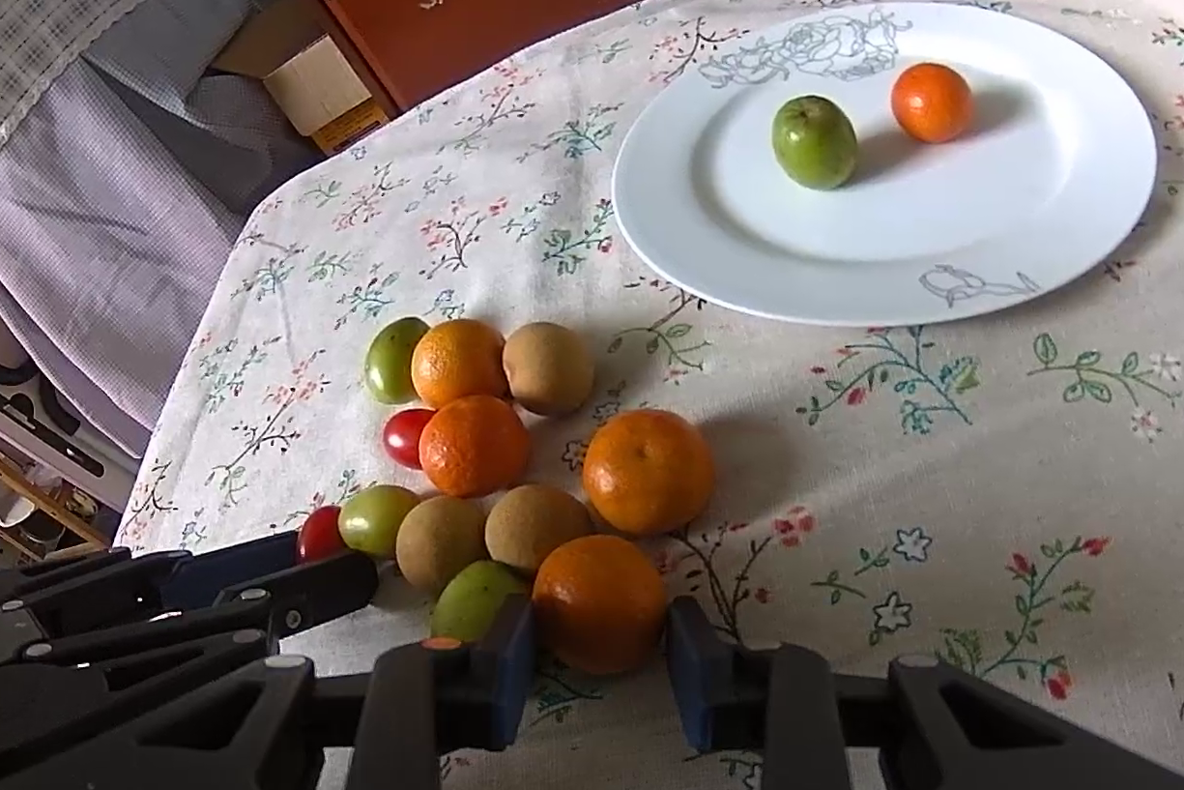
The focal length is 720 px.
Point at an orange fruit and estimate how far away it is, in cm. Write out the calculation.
Location: (646, 462)
Edge pixels: (583, 472), (713, 472)
Size in the image = 713 - 583 = 130 px
Physical size: about 3.3 cm
Depth = focal length * physical size / size in the image = 720 * 3.3 / 130 = 18.3 cm
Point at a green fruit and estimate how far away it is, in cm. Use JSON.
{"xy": [812, 131], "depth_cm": 21.0}
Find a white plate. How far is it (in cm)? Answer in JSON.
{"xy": [979, 222], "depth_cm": 19.4}
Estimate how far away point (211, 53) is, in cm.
50.7
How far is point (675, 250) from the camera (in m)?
0.23
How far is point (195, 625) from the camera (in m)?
0.15
